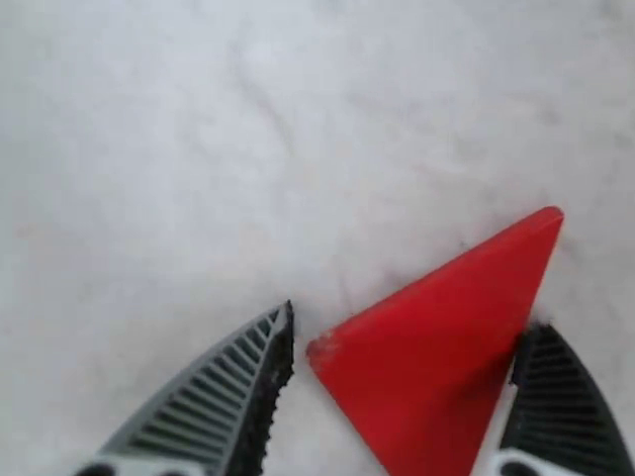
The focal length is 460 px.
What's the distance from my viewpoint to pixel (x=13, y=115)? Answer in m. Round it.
It's roughly 0.11m from the lens.
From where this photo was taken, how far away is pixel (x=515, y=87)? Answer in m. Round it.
I'd estimate 0.10m.
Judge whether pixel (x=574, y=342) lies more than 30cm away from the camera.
no
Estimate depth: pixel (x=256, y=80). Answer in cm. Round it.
Its depth is about 11cm.
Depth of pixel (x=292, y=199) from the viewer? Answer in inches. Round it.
Looks like 4in.
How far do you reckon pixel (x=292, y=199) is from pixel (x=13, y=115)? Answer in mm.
Roughly 70mm.
